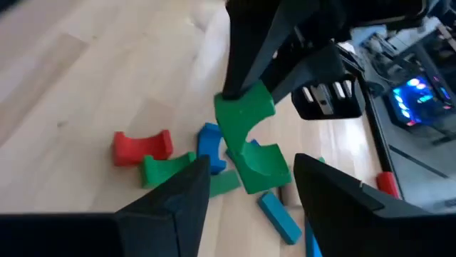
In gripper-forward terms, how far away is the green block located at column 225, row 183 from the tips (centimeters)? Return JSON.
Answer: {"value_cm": 16.0}
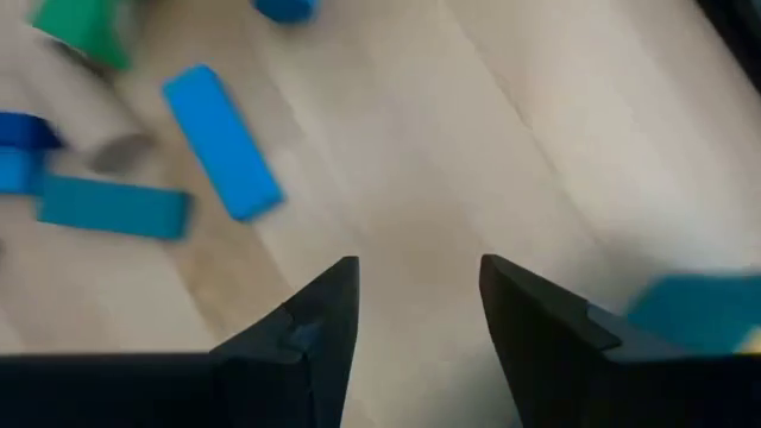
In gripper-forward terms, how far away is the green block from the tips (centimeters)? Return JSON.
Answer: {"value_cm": 10.1}
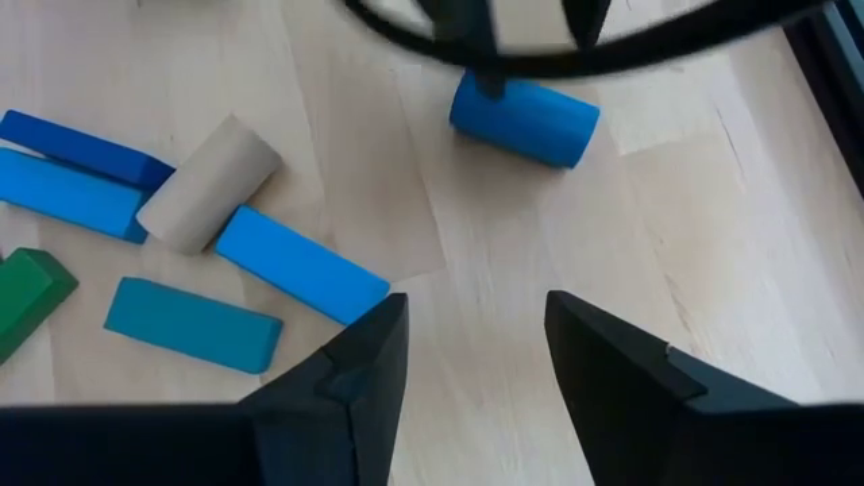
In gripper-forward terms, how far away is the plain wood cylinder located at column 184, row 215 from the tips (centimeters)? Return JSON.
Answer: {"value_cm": 8.3}
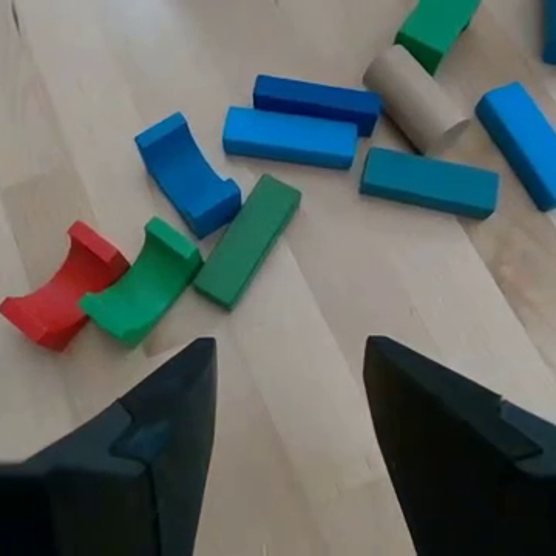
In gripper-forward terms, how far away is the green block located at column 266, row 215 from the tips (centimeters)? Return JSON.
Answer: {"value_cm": 17.1}
